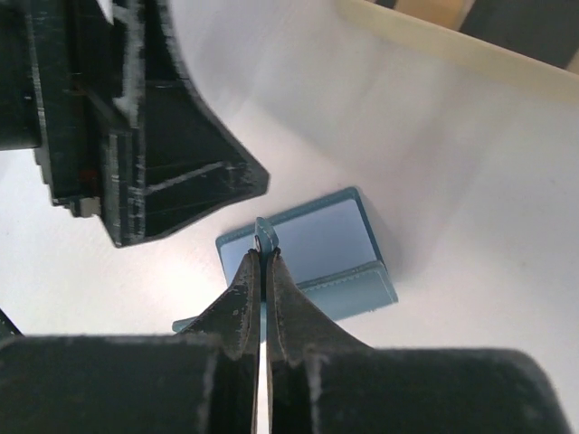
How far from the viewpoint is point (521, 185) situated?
228 mm

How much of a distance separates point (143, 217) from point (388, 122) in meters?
0.165

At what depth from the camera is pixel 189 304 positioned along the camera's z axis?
0.285 metres

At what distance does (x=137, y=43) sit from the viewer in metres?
0.116

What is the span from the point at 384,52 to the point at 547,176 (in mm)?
120

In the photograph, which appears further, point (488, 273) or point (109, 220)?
point (488, 273)

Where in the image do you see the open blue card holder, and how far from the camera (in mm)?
(316, 249), 247 mm

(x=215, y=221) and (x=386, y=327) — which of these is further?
(x=215, y=221)

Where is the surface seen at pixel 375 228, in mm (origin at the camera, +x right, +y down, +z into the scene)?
(54, 7, 250)

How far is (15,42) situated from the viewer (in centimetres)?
12.6

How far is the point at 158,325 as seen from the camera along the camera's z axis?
292 mm

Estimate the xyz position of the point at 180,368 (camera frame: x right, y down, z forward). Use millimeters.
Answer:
(-9, 12, 31)

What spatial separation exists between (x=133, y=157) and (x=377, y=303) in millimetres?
164

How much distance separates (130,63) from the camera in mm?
119

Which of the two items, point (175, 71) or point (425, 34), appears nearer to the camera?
point (175, 71)

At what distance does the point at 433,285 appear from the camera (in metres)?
0.241

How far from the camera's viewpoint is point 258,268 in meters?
0.123

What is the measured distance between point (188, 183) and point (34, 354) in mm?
144
